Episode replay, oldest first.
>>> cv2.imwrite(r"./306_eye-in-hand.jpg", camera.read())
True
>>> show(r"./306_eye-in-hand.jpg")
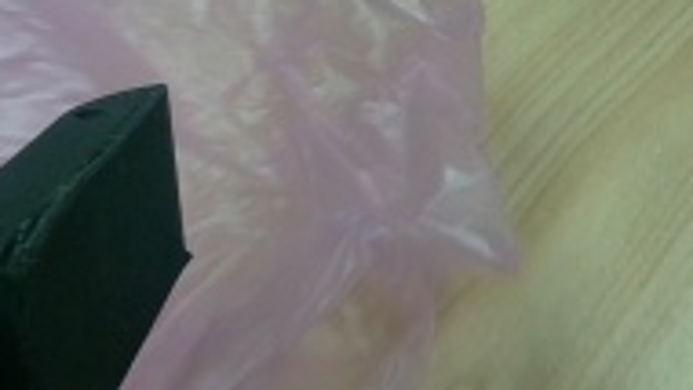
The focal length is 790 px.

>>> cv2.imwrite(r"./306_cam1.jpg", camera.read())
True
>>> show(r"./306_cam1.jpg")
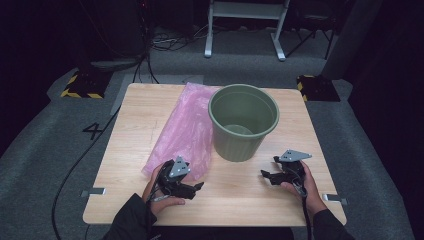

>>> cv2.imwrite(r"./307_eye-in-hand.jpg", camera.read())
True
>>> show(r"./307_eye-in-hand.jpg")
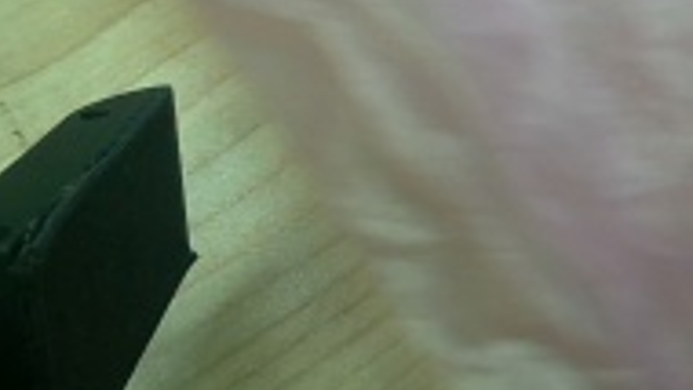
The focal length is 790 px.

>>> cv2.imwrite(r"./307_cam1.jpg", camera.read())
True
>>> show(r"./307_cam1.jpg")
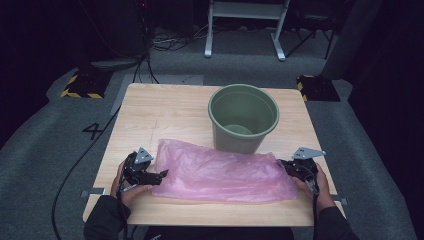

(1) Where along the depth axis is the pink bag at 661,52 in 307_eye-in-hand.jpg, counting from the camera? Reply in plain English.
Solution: I'd estimate 126 millimetres.
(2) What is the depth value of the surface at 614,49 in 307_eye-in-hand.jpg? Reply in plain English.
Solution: About 127 millimetres from the camera.
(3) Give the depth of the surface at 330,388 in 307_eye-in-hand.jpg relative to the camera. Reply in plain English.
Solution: About 110 millimetres.
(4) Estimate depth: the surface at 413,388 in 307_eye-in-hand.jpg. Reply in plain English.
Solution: Approximately 109 millimetres.
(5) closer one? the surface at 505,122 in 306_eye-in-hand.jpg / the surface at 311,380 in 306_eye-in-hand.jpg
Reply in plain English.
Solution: The surface at 311,380 in 306_eye-in-hand.jpg is nearer.
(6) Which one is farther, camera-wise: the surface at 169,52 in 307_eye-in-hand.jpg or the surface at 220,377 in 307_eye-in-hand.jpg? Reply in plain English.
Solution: The surface at 169,52 in 307_eye-in-hand.jpg is more distant.
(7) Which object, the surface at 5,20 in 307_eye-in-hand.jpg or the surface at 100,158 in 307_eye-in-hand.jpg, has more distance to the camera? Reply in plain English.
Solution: The more distant is the surface at 5,20 in 307_eye-in-hand.jpg.
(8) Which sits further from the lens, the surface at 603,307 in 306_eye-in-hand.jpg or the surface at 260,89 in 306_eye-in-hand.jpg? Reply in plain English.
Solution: The surface at 260,89 in 306_eye-in-hand.jpg is the more distant one.
